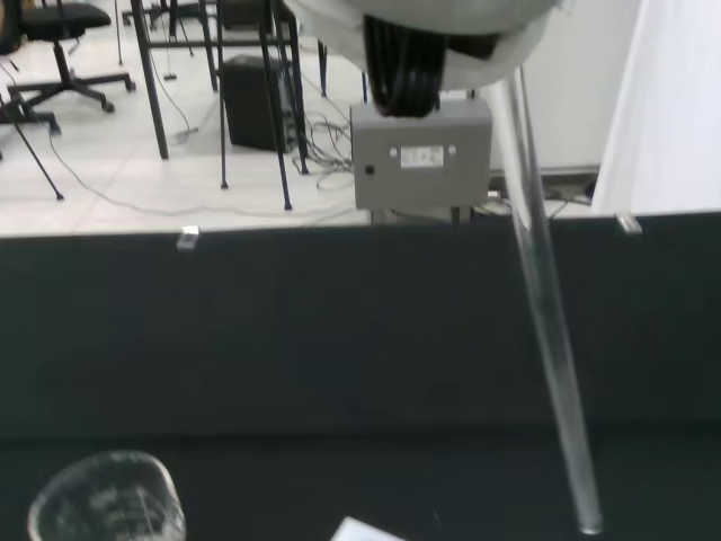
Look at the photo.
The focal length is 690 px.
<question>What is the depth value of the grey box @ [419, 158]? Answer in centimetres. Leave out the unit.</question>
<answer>220.4</answer>
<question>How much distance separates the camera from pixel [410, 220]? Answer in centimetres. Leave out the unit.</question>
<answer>244.7</answer>
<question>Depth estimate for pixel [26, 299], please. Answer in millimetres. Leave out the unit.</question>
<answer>682</answer>
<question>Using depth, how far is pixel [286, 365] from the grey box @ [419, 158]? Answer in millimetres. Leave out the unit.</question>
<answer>1701</answer>
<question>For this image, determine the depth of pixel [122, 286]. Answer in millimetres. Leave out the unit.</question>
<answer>697</answer>
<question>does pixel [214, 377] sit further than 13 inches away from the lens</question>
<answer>yes</answer>
